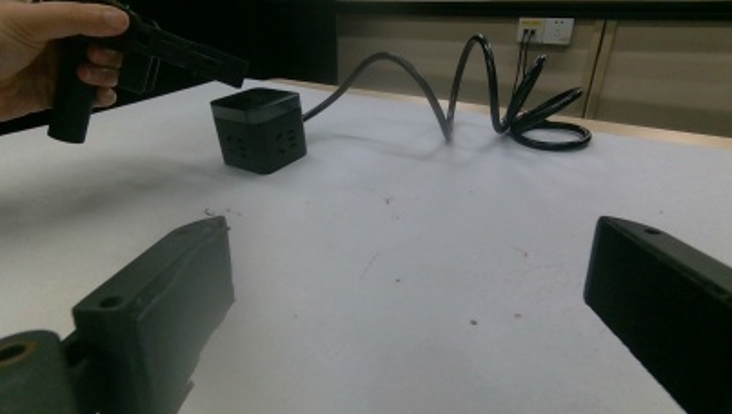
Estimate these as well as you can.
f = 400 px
[request] What is the distance between the camera and pixel [182, 200] (centimeters)? Digits only.
[reply] 30.7
[request] Does pixel [300, 68] appear closer to the camera than pixel [662, 189] in this picture? Reply YES or NO.
[reply] NO
[request] Which is the more faraway one, the cube or pixel [425, 124]? Not visible? Then just say "None".
[reply] pixel [425, 124]
